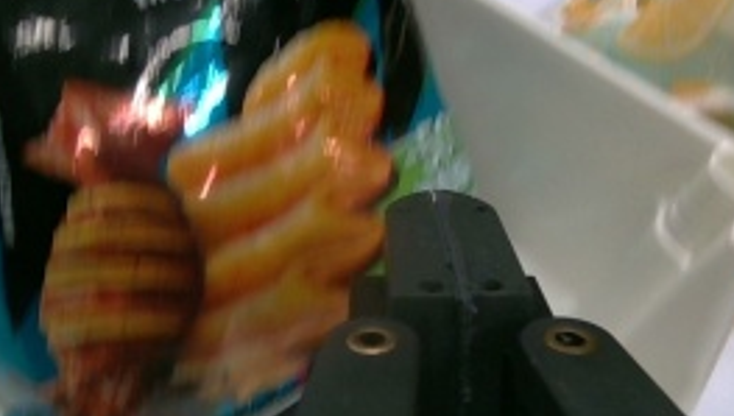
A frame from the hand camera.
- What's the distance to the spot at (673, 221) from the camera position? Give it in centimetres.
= 16.0
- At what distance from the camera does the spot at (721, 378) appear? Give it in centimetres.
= 20.5
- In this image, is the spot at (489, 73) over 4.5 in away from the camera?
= Yes
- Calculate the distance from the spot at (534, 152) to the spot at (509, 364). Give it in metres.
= 0.135
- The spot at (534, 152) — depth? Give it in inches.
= 7.8
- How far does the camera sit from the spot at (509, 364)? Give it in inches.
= 3.0
